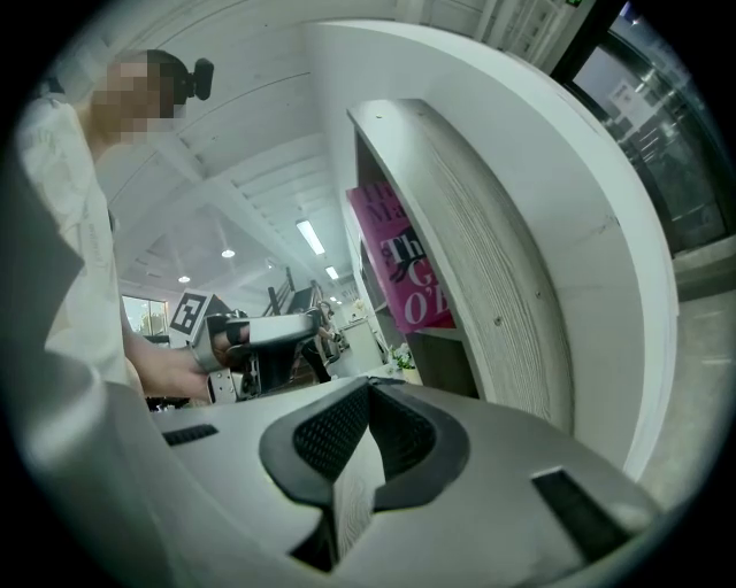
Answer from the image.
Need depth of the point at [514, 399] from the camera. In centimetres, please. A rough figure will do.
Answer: 12 cm or so.
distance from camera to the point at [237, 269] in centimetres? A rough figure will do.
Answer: Maybe 283 cm.
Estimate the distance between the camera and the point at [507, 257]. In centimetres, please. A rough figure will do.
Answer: It's roughly 14 cm from the lens.
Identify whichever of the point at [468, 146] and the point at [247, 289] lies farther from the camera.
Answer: The point at [247, 289] is farther.
